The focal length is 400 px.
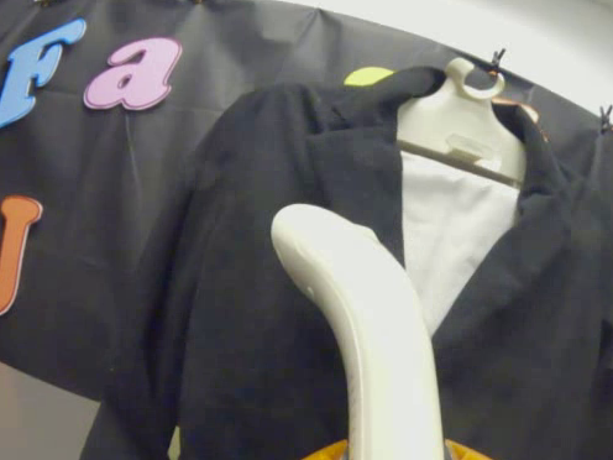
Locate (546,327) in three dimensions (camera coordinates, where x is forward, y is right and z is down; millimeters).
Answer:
(258, 184, 83)

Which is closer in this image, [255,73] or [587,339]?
[587,339]

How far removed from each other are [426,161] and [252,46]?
671 millimetres

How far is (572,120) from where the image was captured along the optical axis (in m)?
0.89

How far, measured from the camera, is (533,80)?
0.90 m

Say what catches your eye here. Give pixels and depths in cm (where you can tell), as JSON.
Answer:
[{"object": "white shirt", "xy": [455, 230], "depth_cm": 28.2}, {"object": "pale plastic hanger", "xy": [467, 125]}, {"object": "dark jacket", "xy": [245, 329], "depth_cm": 23.8}, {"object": "garment steamer", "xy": [378, 391], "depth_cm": 10.7}]

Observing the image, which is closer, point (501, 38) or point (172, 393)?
point (172, 393)

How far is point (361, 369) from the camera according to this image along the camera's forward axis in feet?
0.38

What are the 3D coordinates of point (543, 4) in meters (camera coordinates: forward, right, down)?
(1.006, 0.738, -0.981)

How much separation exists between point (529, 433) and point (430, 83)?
1.202 ft

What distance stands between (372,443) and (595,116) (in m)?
1.24

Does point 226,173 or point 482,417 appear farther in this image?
point 226,173

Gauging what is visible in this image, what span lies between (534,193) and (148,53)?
2.737 ft

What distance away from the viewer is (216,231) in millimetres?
268

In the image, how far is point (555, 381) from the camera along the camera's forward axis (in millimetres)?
247

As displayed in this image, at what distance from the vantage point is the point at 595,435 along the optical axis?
63.6cm

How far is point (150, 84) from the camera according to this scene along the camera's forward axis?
0.74 metres

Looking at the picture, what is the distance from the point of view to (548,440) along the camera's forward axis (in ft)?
0.76
